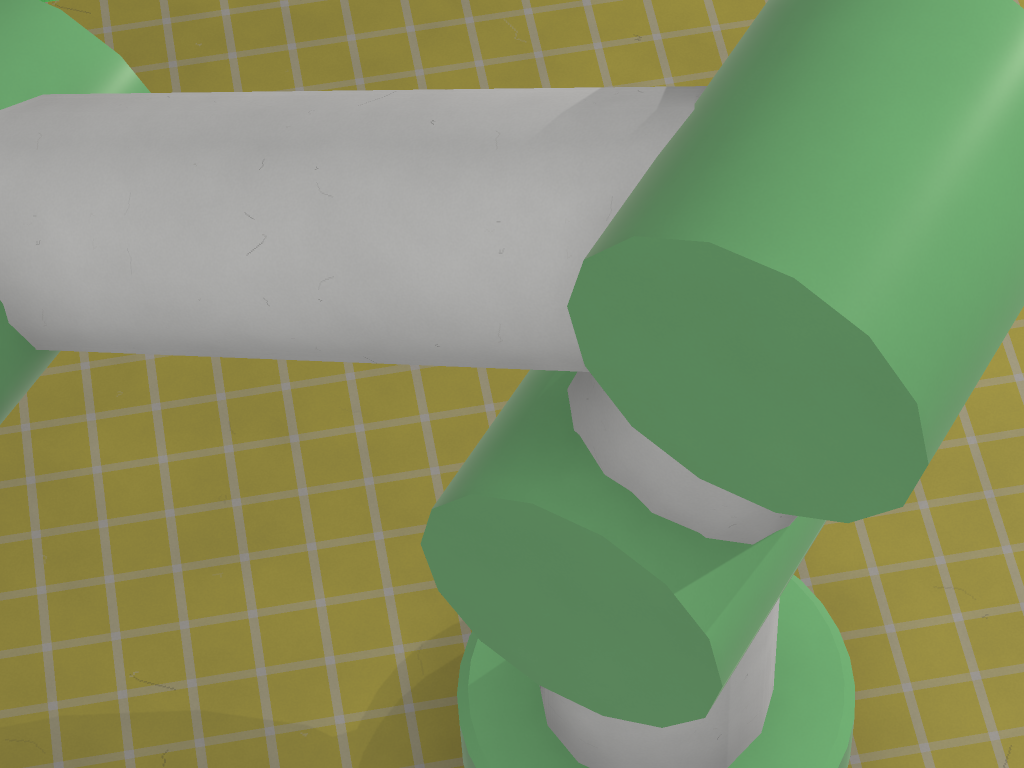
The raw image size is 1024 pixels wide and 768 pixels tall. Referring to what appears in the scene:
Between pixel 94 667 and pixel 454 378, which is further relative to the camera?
pixel 454 378

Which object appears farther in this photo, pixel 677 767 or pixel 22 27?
pixel 677 767

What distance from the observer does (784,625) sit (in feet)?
3.65

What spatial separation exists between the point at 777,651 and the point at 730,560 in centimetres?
17.0

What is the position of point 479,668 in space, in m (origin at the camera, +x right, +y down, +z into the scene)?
(-0.011, 0.101, 1.104)

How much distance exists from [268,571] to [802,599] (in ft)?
0.67

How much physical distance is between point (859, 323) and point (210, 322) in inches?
9.02

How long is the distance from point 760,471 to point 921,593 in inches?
12.68

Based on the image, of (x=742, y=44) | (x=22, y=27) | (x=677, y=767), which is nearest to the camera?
(x=742, y=44)

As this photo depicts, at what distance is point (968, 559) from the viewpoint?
116.7 centimetres

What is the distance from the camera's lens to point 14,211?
0.95 m

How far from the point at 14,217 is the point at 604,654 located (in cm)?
22.7

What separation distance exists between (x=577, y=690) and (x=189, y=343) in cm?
17.2

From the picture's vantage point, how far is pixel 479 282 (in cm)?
86.9

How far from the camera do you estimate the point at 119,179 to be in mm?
931

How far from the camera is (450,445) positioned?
1.21m

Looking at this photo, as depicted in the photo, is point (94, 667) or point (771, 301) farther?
point (94, 667)

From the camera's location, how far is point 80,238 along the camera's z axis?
0.94 metres

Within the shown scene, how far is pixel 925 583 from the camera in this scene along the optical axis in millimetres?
1161

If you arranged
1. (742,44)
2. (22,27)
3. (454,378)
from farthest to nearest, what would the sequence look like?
(454,378), (22,27), (742,44)

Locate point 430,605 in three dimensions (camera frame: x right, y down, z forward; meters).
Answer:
(-0.030, 0.082, 1.162)

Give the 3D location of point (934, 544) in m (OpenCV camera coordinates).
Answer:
(0.158, 0.060, 1.171)

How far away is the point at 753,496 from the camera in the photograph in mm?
863
